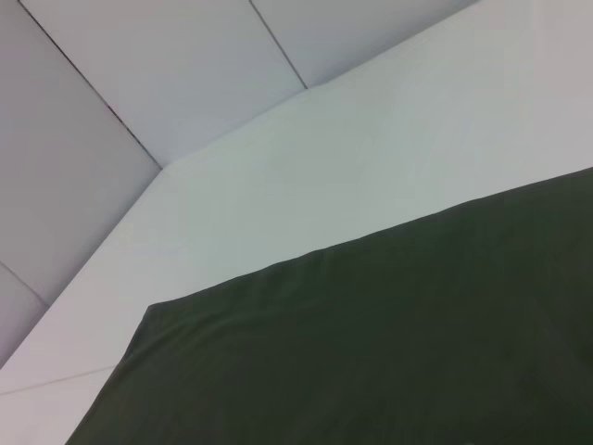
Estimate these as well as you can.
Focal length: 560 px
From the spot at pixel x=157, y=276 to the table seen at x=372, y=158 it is 33.3 cm.
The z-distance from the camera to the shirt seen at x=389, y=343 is 37.5 cm.
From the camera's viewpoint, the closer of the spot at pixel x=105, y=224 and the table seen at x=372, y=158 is the table seen at x=372, y=158.
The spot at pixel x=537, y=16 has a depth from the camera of 65.9 cm.
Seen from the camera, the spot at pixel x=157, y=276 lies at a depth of 75.4 cm.
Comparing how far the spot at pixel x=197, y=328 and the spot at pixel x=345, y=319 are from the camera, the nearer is the spot at pixel x=345, y=319.
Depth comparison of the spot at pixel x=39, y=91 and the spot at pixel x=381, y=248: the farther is the spot at pixel x=39, y=91.
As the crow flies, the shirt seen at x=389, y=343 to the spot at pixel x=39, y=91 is 91.5 cm.
